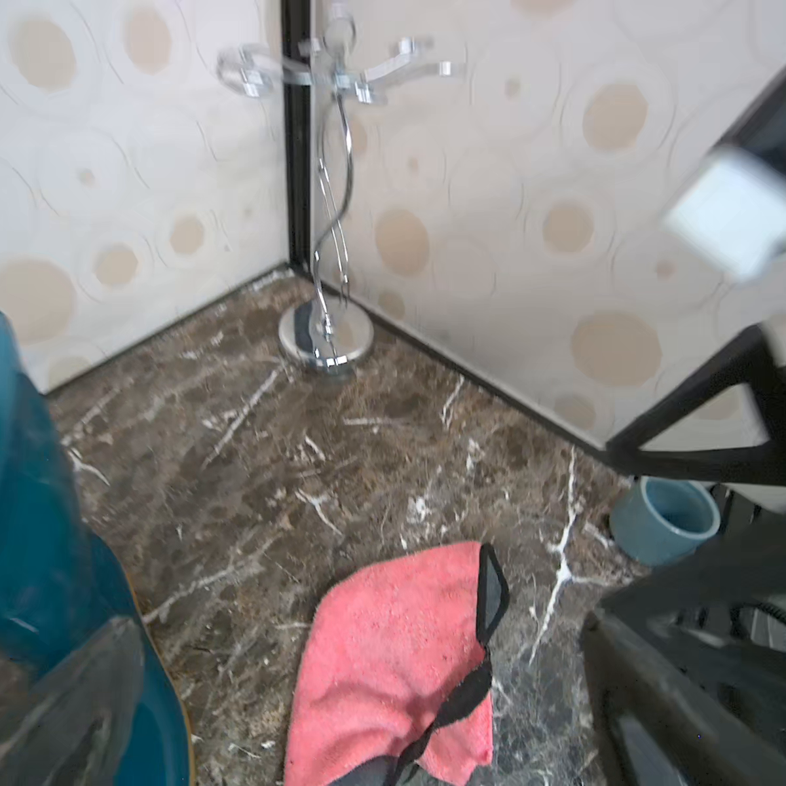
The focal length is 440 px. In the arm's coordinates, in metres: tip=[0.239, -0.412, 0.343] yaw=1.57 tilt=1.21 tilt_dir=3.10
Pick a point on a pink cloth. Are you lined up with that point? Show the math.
Pink cloth: at (392, 650)
Where the gripper would land if lowered straight down: (317, 767)
Error right in the picture: about 0.059 m
Error up in the picture: about 0.072 m
Picture right, in the arm's axes = (cos(yaw), sin(yaw)) = (cos(1.57), sin(1.57)) = (0.001, 1.000)
Picture up, in the arm's axes = (-sin(yaw), cos(yaw)) = (-1.000, 0.001)
Move = error right * picture right + error up * picture up = 0.059 * (0.001, 1.000) + 0.072 * (-1.000, 0.001) = (-0.072, 0.059) m
Target = tip + move = (0.239, -0.412) + (-0.072, 0.059) = (0.167, -0.353) m
Distance to move = sqrt((-0.072)^2 + 0.059^2) = 0.093 m
Lined up (within 0.02 m)? 0.093 >= 0.02, so no
